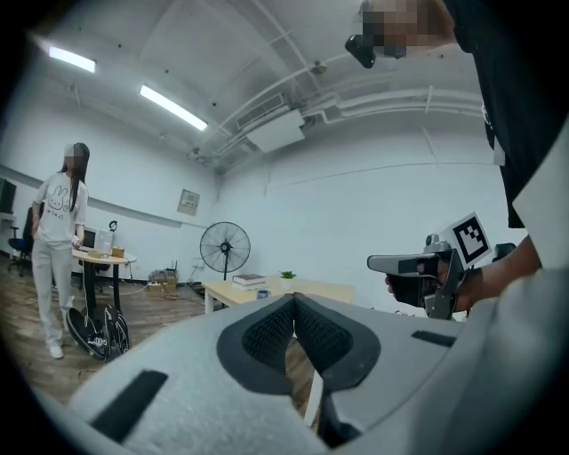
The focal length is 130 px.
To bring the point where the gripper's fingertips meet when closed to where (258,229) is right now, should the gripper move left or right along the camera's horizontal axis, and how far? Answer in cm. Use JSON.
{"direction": "left", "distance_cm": 50.2}

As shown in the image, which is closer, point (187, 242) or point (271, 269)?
point (271, 269)

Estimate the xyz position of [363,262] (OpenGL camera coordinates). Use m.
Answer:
(0.831, -0.386, -1.334)

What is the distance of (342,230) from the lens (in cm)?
152.4

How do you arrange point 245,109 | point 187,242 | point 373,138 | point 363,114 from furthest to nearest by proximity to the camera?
point 187,242 > point 245,109 > point 373,138 > point 363,114

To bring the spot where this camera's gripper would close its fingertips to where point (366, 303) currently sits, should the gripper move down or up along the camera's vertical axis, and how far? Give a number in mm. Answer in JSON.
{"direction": "down", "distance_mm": 771}

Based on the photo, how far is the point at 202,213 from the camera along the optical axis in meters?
2.976

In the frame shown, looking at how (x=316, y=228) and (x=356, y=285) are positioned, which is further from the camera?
(x=316, y=228)

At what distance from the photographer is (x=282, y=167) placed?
225.1 cm

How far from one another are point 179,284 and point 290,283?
9.478 feet

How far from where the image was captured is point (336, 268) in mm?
1475

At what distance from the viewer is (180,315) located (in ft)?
4.333

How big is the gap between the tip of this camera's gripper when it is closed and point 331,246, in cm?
155.1

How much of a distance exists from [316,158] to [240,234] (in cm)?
166.2

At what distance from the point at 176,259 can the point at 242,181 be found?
2.283m

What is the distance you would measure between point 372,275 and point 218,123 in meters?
3.392

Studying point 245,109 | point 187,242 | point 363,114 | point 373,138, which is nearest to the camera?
point 363,114

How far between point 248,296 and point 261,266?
51.07 inches

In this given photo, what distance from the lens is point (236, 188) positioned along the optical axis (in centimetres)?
287.5

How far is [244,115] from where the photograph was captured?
1.638 meters

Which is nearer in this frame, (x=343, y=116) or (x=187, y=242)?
(x=343, y=116)

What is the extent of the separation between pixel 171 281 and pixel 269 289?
2513mm

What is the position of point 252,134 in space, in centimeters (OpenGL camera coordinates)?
(-55.5, 150.4, -187.8)

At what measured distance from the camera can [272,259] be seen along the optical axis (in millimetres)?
1977

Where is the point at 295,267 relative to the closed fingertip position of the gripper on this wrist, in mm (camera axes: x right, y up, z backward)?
(103, -491, -1644)

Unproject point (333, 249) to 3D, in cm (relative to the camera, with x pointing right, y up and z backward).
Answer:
(55.3, -26.0, -153.9)

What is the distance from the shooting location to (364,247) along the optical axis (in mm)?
1360
